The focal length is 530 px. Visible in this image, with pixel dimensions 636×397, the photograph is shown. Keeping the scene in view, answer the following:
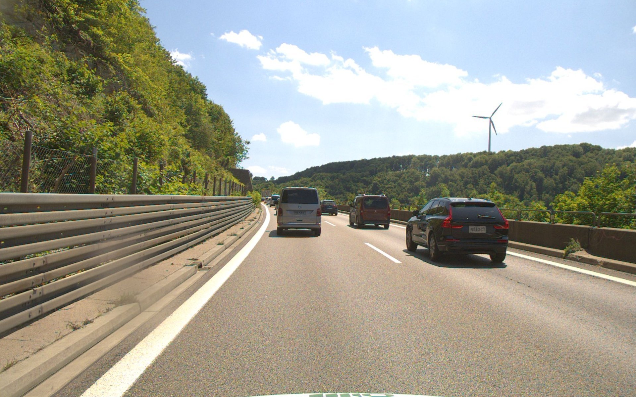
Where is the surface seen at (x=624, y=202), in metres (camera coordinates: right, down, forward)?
(13.02, 0.29, 23.13)

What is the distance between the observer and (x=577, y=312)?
297 inches

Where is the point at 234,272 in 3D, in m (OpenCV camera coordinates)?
(-1.84, 1.53, 11.11)

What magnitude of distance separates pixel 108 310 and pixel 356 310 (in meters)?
3.21

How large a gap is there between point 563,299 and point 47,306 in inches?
291

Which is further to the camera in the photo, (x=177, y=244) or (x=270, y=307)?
(x=177, y=244)

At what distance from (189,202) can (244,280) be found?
4.82 meters

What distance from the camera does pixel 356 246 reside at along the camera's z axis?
1748 cm

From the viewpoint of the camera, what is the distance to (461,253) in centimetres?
1280

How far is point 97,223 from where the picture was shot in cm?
740

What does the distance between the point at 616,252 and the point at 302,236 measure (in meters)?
11.6

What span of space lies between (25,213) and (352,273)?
6906 millimetres

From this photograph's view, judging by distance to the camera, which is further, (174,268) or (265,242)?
(265,242)

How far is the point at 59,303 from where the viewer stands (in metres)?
6.31

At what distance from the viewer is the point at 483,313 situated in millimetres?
7480

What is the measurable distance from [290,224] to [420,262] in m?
9.08

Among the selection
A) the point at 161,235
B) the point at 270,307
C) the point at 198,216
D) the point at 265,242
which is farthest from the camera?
the point at 265,242

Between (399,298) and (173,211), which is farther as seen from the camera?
(173,211)

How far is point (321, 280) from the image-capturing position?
10.3m

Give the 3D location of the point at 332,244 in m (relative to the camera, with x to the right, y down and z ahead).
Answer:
(0.31, 1.59, 18.04)

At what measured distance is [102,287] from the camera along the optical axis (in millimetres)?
7668

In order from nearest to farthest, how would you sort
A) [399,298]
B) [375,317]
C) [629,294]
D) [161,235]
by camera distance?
[375,317] → [399,298] → [629,294] → [161,235]

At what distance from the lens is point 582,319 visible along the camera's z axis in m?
7.11
